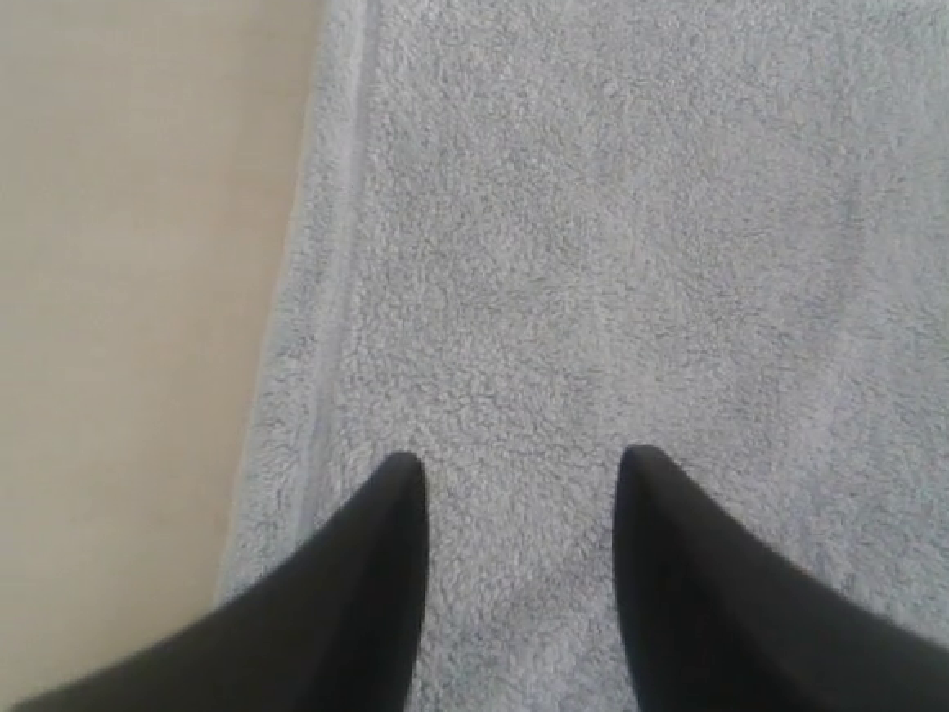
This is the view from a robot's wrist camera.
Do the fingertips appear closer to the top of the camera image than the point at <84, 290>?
no
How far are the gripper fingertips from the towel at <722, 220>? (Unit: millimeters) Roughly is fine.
165mm
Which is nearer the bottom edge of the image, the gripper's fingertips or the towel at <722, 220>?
the gripper's fingertips
